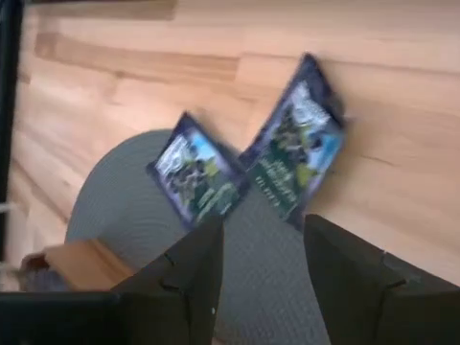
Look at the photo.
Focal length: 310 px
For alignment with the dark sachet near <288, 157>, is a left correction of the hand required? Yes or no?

No

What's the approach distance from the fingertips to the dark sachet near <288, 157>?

6.2 cm

